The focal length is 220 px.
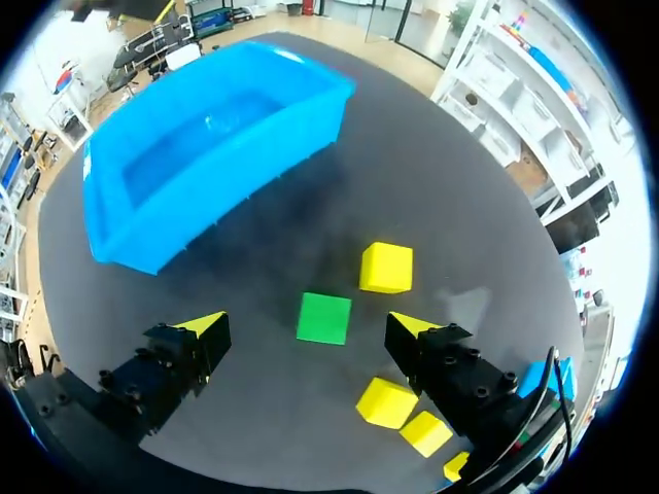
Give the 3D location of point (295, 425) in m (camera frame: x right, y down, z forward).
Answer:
(-0.016, 0.139, 0.119)

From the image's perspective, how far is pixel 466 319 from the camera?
150 mm

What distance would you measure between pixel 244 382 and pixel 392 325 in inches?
4.45

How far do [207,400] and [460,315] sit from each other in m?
0.221

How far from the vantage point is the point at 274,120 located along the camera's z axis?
0.393 ft

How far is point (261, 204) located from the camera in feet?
0.569

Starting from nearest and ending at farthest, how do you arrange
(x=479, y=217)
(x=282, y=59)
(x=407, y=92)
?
1. (x=282, y=59)
2. (x=479, y=217)
3. (x=407, y=92)

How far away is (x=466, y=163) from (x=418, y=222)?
5.03 inches

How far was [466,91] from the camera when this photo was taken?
0.815 metres

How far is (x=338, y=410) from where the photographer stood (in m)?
0.125

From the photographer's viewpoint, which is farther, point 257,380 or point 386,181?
point 386,181

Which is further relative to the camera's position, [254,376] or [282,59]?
[282,59]

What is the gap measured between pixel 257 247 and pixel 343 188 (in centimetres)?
8.6

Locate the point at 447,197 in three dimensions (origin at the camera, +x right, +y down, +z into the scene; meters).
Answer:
(0.132, -0.044, 0.188)

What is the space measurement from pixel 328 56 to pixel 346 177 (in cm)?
27.5

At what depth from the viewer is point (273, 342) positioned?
5.53 inches

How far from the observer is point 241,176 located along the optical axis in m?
0.145

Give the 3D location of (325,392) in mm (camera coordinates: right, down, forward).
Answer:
(7, 110, 130)

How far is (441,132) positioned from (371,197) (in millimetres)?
157

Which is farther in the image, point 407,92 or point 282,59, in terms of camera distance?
point 407,92

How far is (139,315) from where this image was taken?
0.135 metres

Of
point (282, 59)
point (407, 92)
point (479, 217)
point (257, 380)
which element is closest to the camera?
point (257, 380)

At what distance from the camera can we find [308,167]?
0.616 feet
